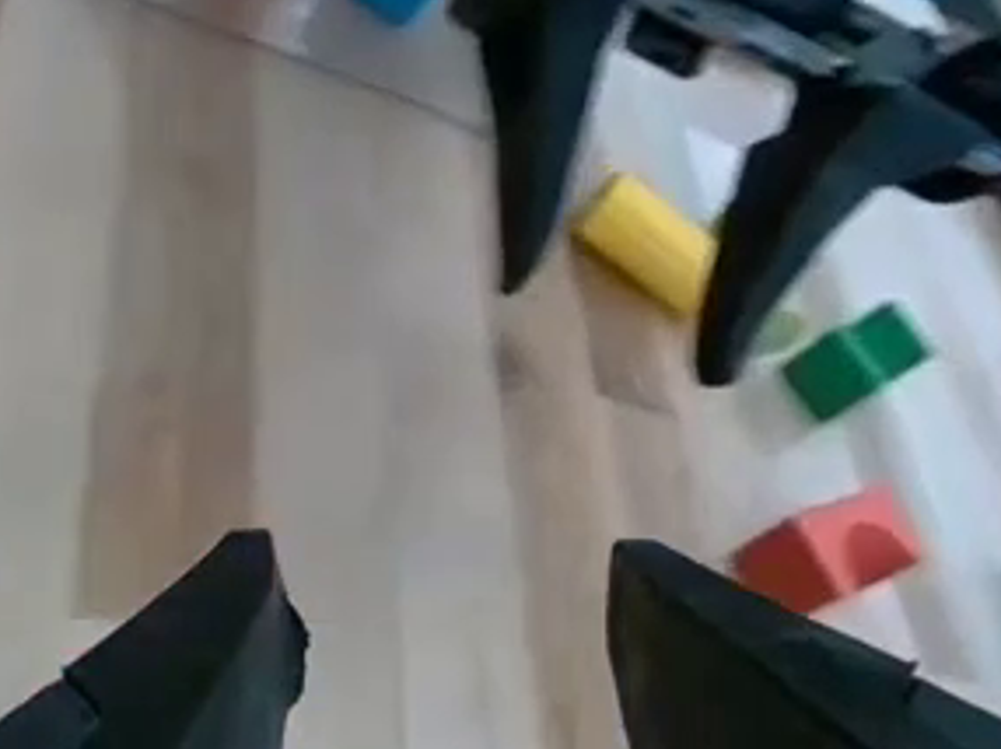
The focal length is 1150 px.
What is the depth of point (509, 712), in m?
0.313
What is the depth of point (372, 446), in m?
0.340
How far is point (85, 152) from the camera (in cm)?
34.9
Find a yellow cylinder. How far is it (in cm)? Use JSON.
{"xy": [649, 239], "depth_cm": 43.6}
